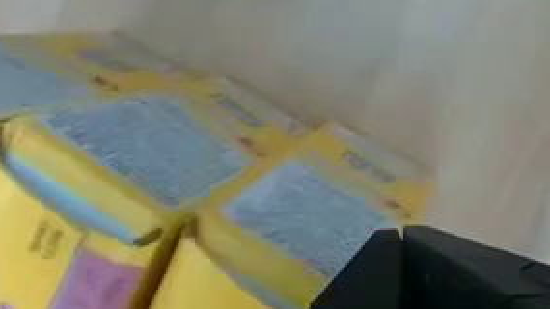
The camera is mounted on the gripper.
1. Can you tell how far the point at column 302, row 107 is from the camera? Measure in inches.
9.0 in
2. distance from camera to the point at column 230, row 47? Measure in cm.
23.2 cm
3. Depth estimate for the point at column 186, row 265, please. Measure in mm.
117 mm
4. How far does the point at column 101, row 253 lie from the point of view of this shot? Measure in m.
0.116 m
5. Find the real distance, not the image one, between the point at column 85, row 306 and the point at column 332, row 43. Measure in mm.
132 mm
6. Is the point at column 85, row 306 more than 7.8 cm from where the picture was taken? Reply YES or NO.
YES
